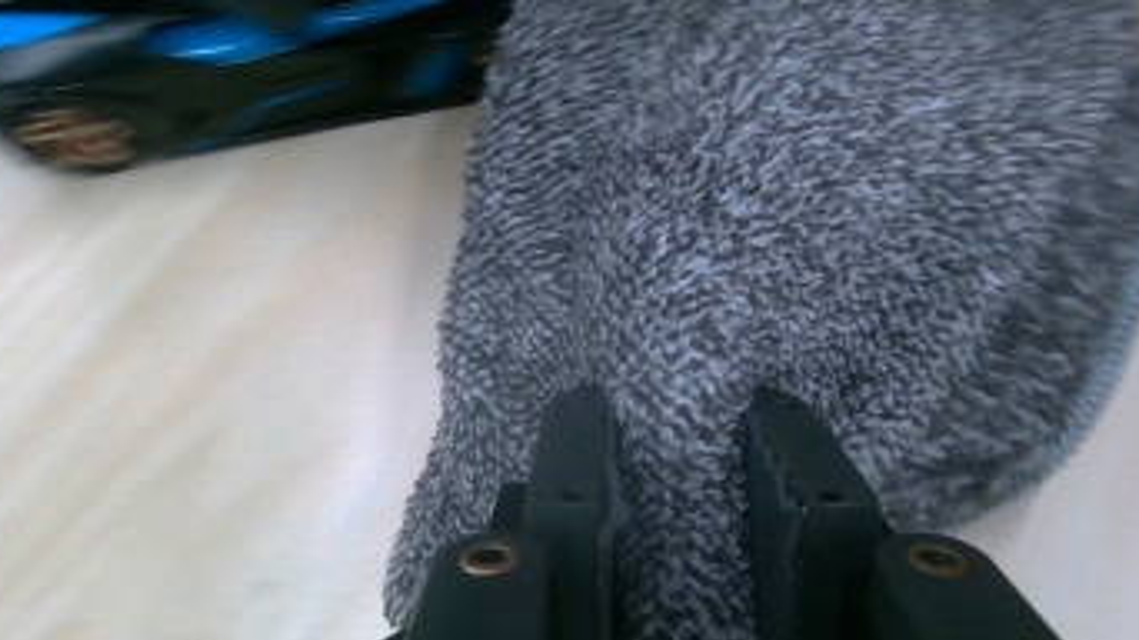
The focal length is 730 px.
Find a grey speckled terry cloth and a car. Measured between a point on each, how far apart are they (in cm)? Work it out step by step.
Grey speckled terry cloth: at (834, 201), depth: about 9.9 cm
Car: at (114, 85), depth: about 13.4 cm
Difference in the image plane: about 12.7 cm
Depth difference = 13.4 - 9.9 = 3.5 cm
Distance = sqrt(difference in the image plane^2 + depth difference^2) = sqrt(12.7^2 + 3.5^2) = 13.2 cm
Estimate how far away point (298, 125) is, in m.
0.153
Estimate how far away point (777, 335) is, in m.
0.095
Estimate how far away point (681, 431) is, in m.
0.091
